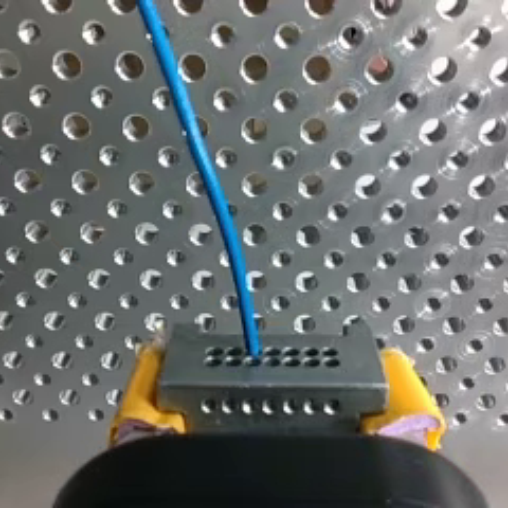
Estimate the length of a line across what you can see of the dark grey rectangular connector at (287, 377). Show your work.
Real span ≈ 4.0 cm
Edge pixels: (159, 377), (384, 377)
Apparent span = 384 − 159 = 225 px
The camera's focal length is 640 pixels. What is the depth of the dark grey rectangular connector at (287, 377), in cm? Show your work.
Distance = focal length × real span ÷ apparent span = 640 × 4.0 ÷ 225 = 11.4 cm
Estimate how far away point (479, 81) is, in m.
0.208
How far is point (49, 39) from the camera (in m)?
0.201
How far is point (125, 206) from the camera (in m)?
0.232
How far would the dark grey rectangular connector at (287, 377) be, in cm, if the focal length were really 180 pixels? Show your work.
Distance = focal length × real span ÷ apparent span = 180 × 4.0 ÷ 225 = 3.2 cm
